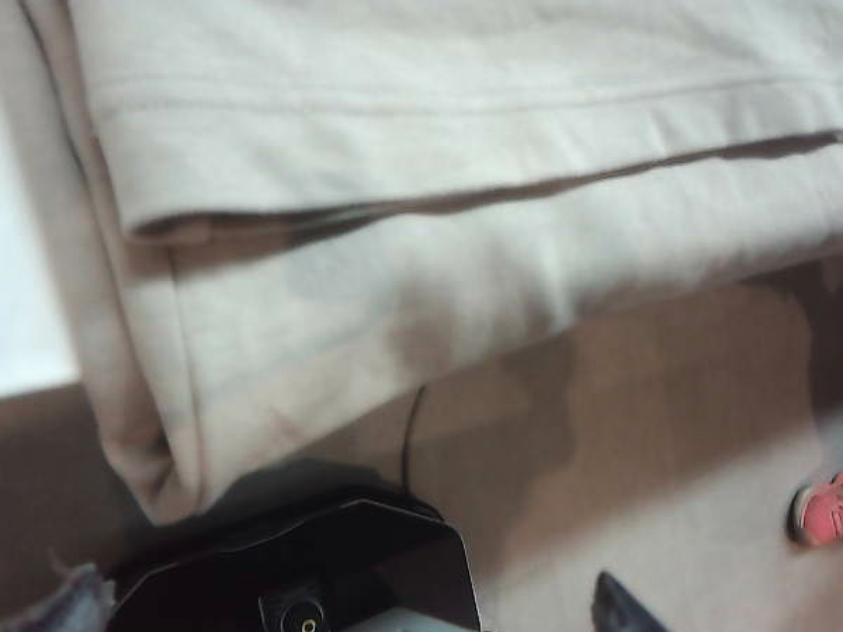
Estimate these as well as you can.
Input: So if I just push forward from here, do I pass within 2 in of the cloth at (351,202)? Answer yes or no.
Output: Yes
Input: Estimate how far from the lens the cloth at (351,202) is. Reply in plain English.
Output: The cloth at (351,202) lies at roughly 5.3 in from the camera.
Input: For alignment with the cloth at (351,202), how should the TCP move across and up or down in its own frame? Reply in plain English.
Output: The alignment correction needed for the cloth at (351,202) in gripper coordinates is 0.1 in left and 1.5 in up.
